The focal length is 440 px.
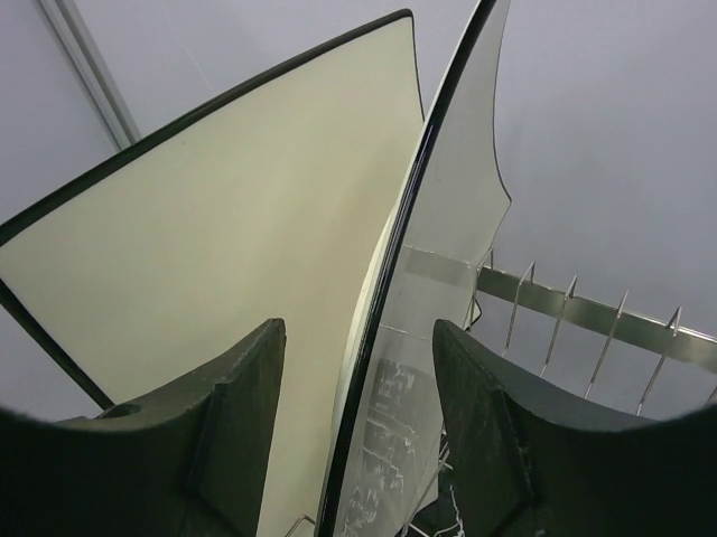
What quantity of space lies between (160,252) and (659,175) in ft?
1.231

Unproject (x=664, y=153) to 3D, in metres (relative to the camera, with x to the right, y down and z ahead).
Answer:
(0.235, -0.093, 0.338)

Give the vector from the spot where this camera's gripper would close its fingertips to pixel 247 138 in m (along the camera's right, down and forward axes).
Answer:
(-0.043, -0.072, 0.021)

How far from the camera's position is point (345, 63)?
0.655ft

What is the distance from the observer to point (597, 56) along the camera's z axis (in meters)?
0.316

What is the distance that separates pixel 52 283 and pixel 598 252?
43.4cm

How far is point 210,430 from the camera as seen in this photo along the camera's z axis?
76 mm

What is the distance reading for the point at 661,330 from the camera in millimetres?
256

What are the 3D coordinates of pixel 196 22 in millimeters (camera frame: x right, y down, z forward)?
(-174, -263, 455)

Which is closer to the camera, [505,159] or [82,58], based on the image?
[505,159]

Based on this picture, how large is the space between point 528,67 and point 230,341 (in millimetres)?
311

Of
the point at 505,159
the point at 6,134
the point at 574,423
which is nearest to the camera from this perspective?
the point at 574,423

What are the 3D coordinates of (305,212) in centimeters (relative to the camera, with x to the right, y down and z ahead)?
(-2.6, -2.8, 19.8)

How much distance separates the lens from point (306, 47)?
41.8cm

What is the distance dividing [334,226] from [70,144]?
21.06 inches

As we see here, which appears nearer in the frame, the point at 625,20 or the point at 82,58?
the point at 625,20

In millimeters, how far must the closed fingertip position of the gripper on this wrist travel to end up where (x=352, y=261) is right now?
88

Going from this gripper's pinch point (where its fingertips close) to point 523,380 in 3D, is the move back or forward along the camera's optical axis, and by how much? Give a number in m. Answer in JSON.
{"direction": "back", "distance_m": 0.058}

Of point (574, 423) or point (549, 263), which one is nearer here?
point (574, 423)

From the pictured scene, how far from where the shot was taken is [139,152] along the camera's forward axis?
0.141 meters

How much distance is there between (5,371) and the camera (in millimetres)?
567

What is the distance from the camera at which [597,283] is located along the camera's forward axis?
443 millimetres

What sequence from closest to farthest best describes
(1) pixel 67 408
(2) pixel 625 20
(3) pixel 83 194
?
(3) pixel 83 194, (2) pixel 625 20, (1) pixel 67 408

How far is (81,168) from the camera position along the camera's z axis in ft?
1.941

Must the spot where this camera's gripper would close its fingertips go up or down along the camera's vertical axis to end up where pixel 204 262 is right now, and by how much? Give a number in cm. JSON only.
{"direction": "up", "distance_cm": 2.3}

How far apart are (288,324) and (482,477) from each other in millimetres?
128

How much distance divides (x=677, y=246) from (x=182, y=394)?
0.434 meters
